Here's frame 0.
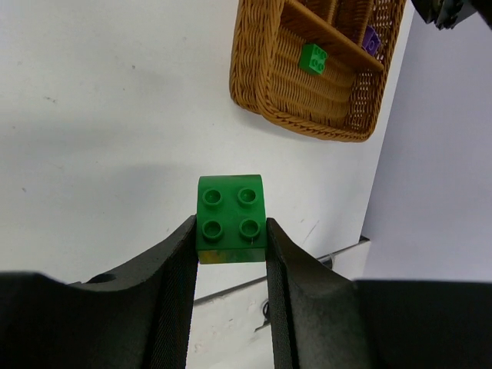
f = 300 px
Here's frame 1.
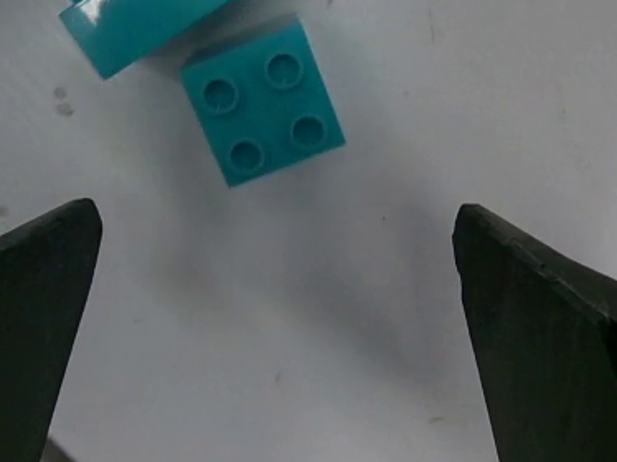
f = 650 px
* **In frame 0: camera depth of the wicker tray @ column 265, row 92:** 31.8 cm.
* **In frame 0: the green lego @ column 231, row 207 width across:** 3.2 cm.
